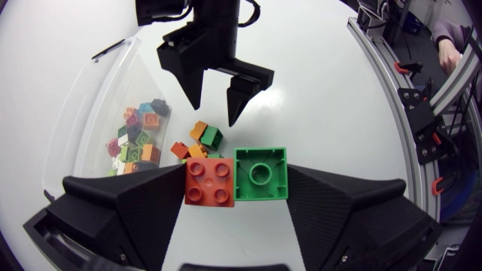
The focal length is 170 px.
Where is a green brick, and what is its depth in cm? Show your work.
Position in the image: (260, 172)
Opposite edges: (234, 173), (286, 173)
Apparent size = 286 - 234 = 52 px
Actual size ≈ 3.1 cm
Distance from the camera = focal length * actual size / apparent size = 170 * 3.1 / 52 = 10.1 cm
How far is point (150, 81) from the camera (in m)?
0.275
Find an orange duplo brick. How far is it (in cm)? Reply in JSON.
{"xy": [209, 181], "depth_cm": 9.7}
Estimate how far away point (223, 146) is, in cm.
29.3
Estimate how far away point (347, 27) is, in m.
0.374
